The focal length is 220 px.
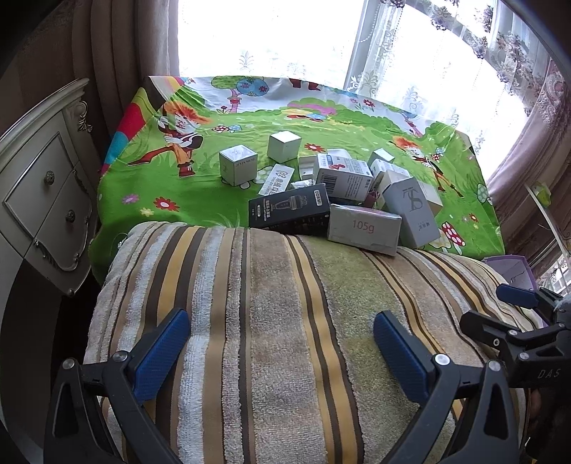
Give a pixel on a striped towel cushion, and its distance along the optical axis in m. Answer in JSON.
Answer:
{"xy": [271, 314], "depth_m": 0.113}

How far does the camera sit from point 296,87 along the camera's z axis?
1.862ft

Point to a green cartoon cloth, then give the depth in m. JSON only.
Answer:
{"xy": [171, 193], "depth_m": 0.275}

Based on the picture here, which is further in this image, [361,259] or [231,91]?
[231,91]

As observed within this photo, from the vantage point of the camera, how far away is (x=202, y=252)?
0.147 metres

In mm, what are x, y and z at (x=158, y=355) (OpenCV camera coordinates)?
(-52, 46, 74)

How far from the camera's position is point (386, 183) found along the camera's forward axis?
293 millimetres

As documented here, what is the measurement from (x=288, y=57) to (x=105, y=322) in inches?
31.40

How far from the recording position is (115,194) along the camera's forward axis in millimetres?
225

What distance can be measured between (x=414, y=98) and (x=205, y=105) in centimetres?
75.0

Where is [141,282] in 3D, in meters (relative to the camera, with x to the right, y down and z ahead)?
(-0.093, 0.024, 0.124)

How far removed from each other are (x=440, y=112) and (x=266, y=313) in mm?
1036

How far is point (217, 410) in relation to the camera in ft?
0.231

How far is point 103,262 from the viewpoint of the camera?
213 millimetres

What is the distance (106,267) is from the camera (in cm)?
21.5

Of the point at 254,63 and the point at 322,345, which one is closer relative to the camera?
the point at 322,345

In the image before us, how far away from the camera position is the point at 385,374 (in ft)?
0.280

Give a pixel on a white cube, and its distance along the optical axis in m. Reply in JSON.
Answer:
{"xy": [238, 165], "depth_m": 0.275}

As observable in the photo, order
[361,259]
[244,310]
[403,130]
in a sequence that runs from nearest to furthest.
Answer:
[244,310] < [361,259] < [403,130]

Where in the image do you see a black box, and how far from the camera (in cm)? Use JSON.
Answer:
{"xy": [289, 211], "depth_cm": 21.5}

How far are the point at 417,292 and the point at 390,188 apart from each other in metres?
0.149
